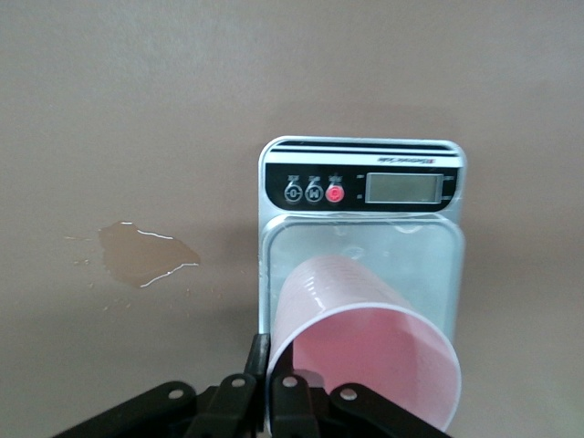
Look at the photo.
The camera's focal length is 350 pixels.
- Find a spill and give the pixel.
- 147,255
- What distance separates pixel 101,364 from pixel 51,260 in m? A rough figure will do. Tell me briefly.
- Straight line: 0.09 m.
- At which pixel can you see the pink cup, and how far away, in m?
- 365,350, 0.20 m
